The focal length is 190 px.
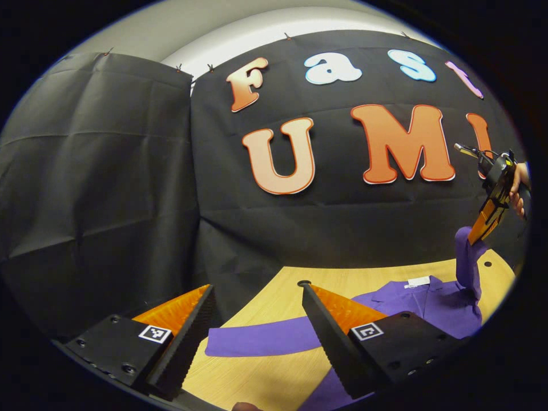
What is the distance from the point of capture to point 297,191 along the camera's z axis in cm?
78.5

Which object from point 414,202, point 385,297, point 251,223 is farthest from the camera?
point 251,223

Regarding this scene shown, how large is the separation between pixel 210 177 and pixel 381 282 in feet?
3.432

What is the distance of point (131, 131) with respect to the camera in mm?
570

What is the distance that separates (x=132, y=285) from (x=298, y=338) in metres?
0.664

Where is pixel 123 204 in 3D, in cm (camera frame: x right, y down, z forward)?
(-60.1, -0.9, 54.8)

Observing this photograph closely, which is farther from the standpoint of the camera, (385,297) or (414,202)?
(414,202)

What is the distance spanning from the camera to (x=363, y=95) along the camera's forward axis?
54.7 cm

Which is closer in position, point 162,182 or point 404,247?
point 404,247

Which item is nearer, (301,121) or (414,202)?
(414,202)

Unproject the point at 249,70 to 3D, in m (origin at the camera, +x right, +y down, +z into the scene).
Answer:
(-0.119, -0.892, 0.777)

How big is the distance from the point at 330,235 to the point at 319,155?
0.386 m

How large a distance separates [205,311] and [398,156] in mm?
742

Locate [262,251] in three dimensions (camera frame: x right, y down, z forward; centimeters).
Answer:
(-5.9, 27.5, 93.2)

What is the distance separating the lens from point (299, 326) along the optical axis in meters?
0.414

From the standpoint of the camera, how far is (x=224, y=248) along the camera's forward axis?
993mm

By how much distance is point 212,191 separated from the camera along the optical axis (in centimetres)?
100.9

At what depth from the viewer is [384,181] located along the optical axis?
60.0 centimetres

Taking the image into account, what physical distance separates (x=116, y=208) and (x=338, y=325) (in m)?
0.784

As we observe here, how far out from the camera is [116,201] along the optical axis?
0.520 metres

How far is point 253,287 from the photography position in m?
0.944

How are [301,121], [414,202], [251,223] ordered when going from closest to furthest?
1. [414,202]
2. [301,121]
3. [251,223]

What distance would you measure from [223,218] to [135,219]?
496 mm
